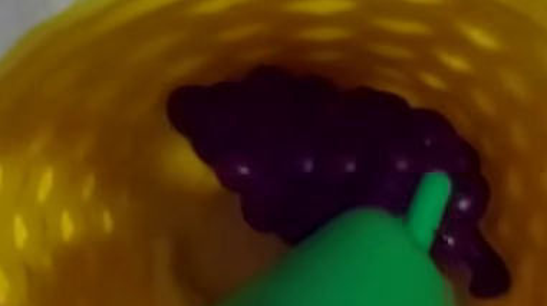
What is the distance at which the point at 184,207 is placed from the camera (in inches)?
7.67

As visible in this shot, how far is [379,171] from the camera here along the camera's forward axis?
165mm

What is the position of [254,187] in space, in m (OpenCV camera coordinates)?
(-0.006, 0.010, 0.169)

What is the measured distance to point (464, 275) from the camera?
171mm

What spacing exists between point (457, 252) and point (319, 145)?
2.24 inches

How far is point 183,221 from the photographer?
0.20 m

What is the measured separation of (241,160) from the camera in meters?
0.17

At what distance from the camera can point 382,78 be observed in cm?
16.7

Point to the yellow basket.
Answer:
[19,184]

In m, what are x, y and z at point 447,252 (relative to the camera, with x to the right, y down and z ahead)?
(0.056, 0.032, 0.171)

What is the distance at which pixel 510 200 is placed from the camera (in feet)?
0.54

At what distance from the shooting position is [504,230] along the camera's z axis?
0.17 m
